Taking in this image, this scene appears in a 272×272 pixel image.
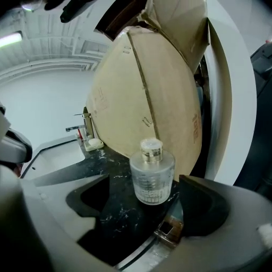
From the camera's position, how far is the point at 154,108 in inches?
4.47

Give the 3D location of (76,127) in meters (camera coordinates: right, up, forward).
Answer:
(-0.334, 0.048, 0.399)

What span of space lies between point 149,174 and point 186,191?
0.137ft

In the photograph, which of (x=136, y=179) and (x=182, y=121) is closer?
(x=136, y=179)

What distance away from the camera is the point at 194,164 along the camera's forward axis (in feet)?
0.842

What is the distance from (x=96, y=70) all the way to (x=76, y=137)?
64.9 centimetres

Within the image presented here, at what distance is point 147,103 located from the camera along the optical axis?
0.360 feet

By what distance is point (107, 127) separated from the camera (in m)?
0.269

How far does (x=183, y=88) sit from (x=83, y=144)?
560mm

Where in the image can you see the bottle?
(152, 172)

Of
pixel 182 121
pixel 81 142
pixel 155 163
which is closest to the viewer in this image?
pixel 155 163

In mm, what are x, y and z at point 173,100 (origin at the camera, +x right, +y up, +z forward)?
(65, 61, 123)

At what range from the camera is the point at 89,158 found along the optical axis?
28.1 cm

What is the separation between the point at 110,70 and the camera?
0.429 ft

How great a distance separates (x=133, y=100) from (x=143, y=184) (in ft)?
0.407

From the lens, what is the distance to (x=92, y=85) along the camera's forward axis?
0.762 ft

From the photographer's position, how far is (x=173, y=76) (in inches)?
4.55
